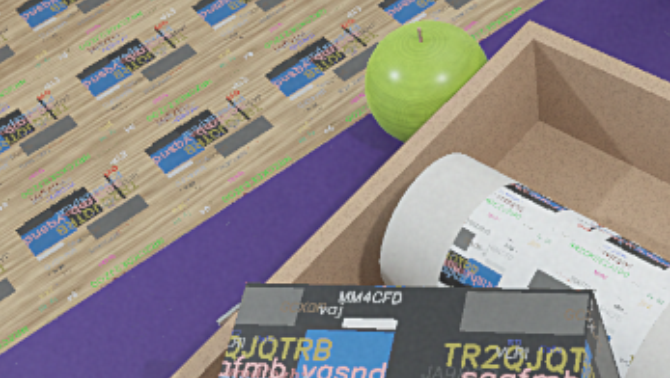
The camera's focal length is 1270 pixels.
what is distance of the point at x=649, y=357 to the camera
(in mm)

about 599 mm

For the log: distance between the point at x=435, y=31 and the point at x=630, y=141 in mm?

about 137 mm

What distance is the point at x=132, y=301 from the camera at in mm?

about 783 mm

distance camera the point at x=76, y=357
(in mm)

about 763 mm

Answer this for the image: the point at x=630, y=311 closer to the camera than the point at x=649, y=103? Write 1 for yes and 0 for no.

1

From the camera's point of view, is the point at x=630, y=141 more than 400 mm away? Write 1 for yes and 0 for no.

1

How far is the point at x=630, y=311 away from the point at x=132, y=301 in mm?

about 320 mm

